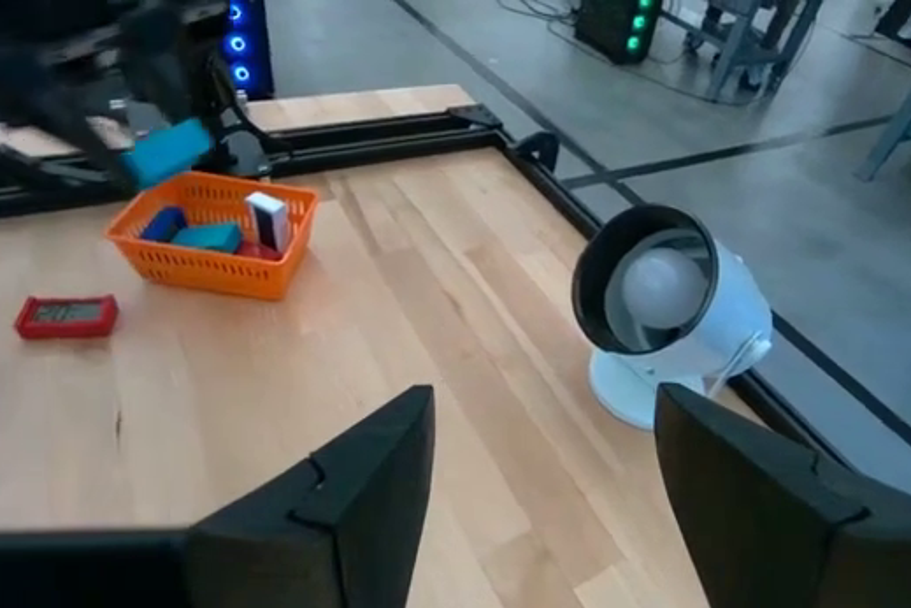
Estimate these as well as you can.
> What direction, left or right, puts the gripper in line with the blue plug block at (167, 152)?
left
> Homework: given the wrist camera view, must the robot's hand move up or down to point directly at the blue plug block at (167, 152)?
up
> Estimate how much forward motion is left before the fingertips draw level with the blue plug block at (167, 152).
about 8.4 in
